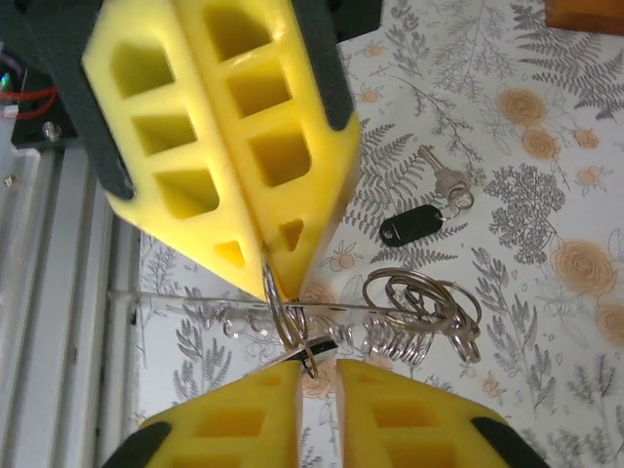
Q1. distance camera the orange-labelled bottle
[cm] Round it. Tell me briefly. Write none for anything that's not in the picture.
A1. none

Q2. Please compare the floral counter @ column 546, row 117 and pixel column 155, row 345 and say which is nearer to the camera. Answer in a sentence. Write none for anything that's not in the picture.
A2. Out of the floral counter @ column 546, row 117 and pixel column 155, row 345, closest to the camera is pixel column 155, row 345.

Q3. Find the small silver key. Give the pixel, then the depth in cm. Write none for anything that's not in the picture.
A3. column 441, row 181, 29cm

